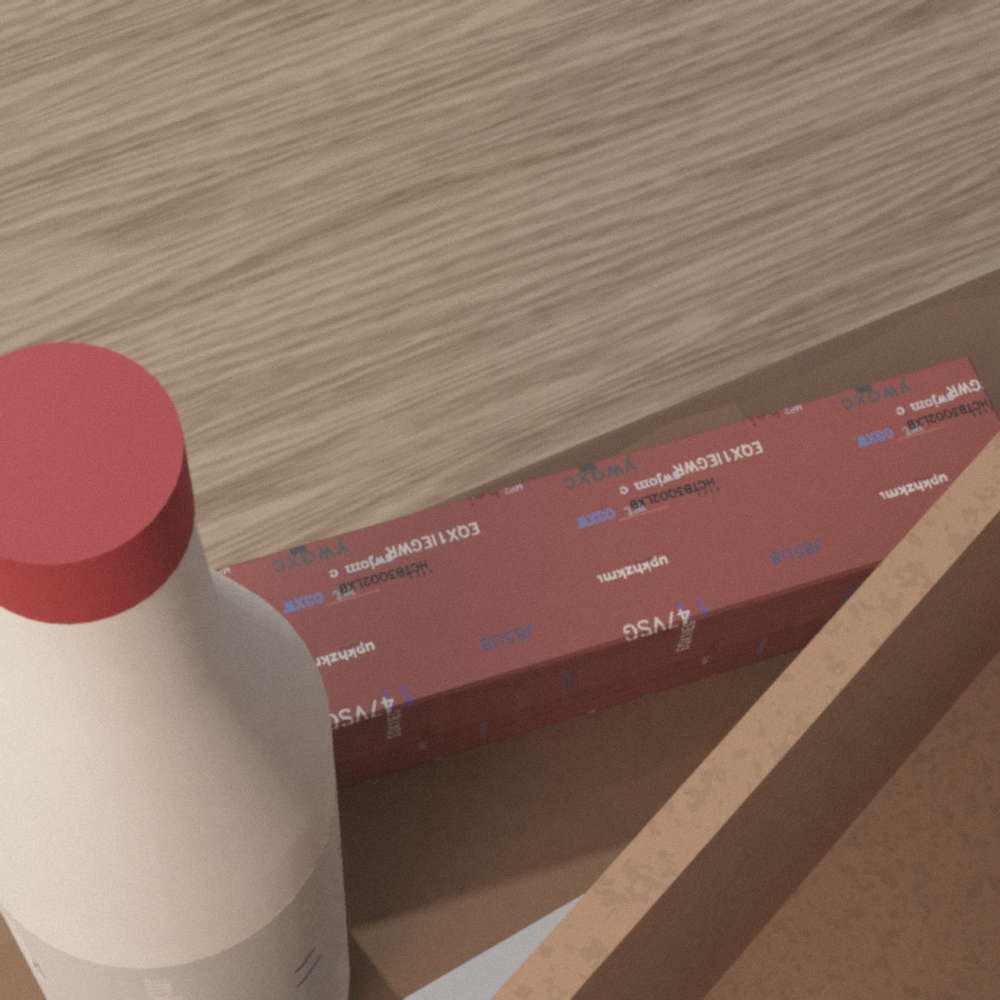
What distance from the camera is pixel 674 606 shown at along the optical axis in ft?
1.571

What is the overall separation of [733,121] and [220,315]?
1.224ft

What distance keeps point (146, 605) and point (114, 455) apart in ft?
0.074

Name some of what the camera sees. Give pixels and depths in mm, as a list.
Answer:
- box (616,570): 482 mm

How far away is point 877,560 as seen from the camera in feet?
1.593

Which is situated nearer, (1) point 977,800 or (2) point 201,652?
(2) point 201,652

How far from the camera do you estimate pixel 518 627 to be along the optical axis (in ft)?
1.559

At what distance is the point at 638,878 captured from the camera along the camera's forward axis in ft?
1.028

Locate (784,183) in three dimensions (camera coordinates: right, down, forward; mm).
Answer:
(189, -211, 1524)

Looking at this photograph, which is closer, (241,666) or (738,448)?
(241,666)

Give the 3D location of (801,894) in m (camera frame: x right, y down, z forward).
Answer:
(0.064, 0.084, 0.487)

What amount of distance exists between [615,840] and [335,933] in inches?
3.67

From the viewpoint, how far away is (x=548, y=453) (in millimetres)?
1424

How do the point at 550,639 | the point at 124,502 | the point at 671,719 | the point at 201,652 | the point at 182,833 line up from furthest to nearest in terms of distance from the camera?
the point at 671,719 → the point at 550,639 → the point at 182,833 → the point at 201,652 → the point at 124,502

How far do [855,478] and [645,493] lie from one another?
0.046 metres

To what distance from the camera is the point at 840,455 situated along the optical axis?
0.497 meters

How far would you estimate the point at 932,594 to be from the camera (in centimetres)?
34.2

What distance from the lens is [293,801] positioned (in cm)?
34.4
